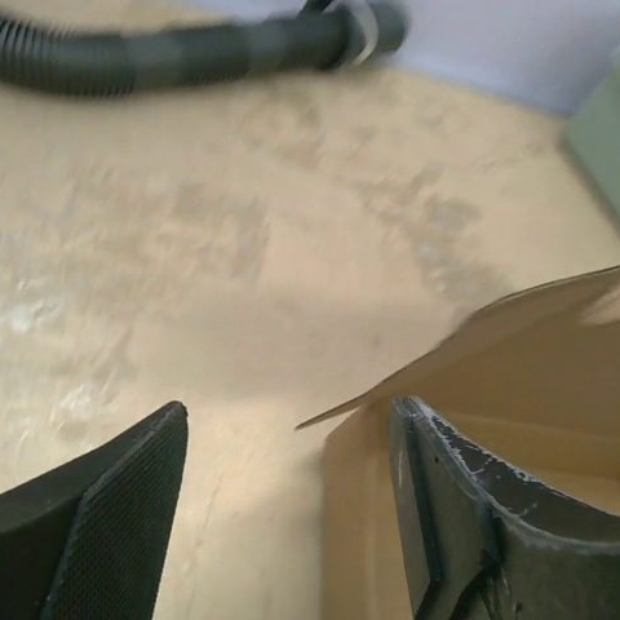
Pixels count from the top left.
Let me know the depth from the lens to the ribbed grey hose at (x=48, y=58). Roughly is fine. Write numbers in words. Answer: Three hundred eighty-two millimetres.
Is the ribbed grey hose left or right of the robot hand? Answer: Left.
